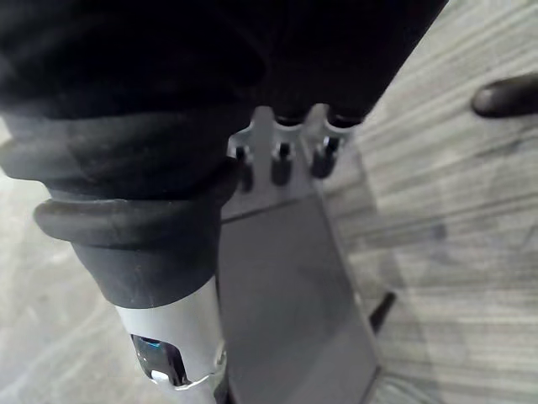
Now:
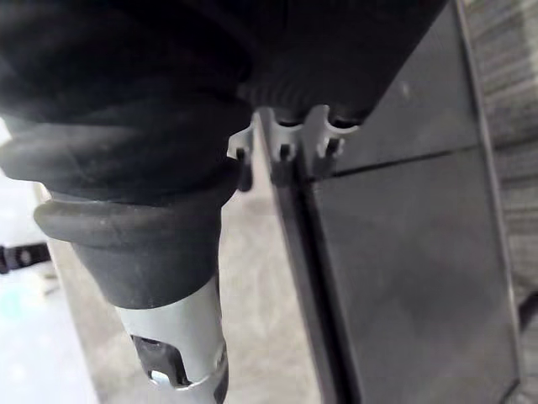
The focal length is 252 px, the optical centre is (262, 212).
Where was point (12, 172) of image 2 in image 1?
on the gripper
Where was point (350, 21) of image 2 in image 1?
on the gripper
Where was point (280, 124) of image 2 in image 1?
on the gripper
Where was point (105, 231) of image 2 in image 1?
on the gripper
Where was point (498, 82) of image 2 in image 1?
hidden
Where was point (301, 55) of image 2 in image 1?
on the gripper
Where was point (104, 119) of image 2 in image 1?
on the gripper
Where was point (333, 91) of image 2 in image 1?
on the gripper
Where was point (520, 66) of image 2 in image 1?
hidden
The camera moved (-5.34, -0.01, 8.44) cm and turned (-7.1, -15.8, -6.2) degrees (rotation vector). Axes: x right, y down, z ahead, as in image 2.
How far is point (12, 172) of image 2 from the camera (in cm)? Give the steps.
Match in image 1: it moves with the camera, so can't triangulate
Depth ≈ 5.1 cm
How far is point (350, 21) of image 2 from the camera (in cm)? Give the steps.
Match in image 1: it moves with the camera, so can't triangulate
Depth ≈ 6.2 cm
